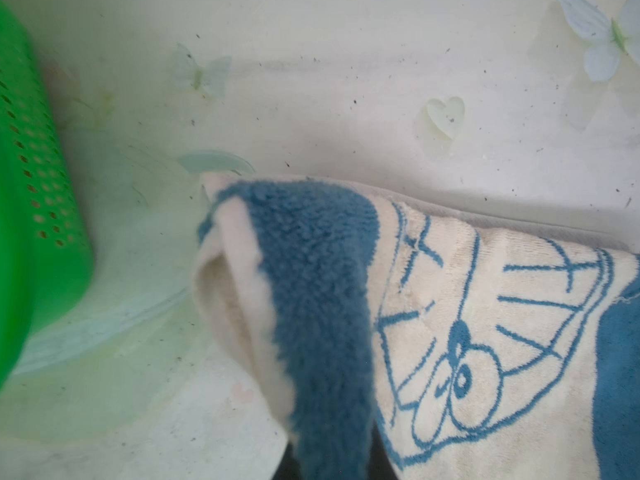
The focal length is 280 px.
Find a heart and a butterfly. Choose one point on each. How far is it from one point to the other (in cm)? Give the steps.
Heart: pixel (447, 114), depth ≈ 23.0 cm
Butterfly: pixel (208, 78), depth ≈ 20.8 cm
Offset in the image plane ≈ 18.9 cm
Depth offset = 23.0 - 20.8 = 2.2 cm
Straight-line distance = √(offset in the image plane² + depth offset²) = √(18.9² + 2.2²) = 19.0 cm
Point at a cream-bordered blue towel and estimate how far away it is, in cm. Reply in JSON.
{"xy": [538, 374], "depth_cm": 21.3}
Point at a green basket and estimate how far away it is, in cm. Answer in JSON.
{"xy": [15, 240], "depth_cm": 10.2}
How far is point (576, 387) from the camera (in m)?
0.217
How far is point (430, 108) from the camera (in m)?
0.228
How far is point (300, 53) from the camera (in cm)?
21.8
